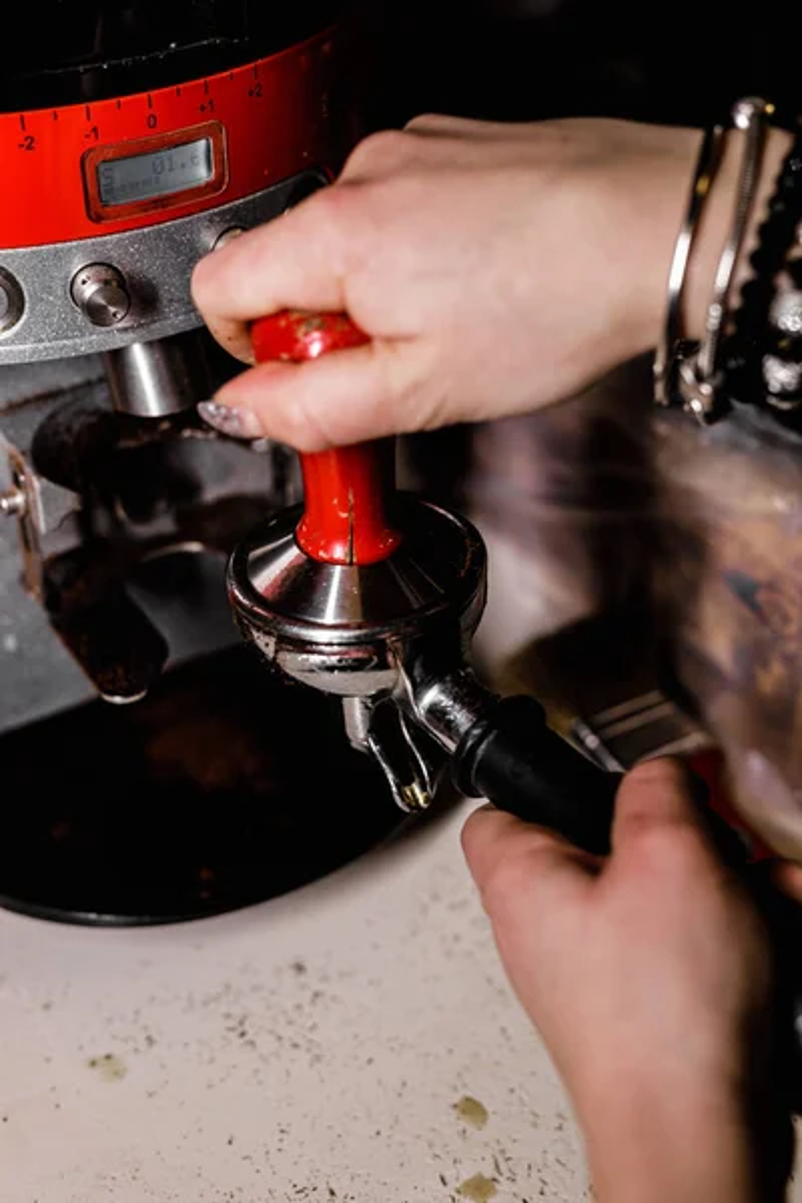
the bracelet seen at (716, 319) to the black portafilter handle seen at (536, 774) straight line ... 121 mm.
